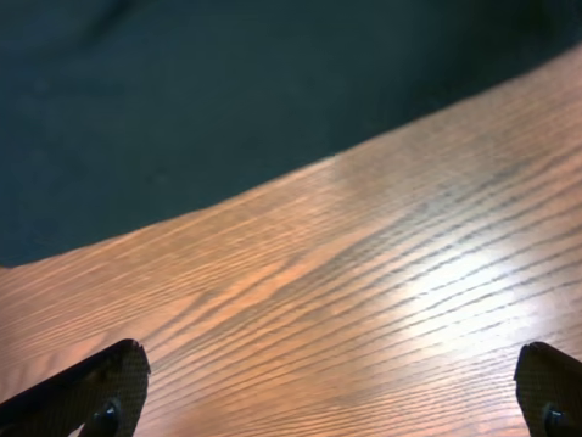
| claw tip to the dark cloth at 133,107 distance | 202 millimetres. |
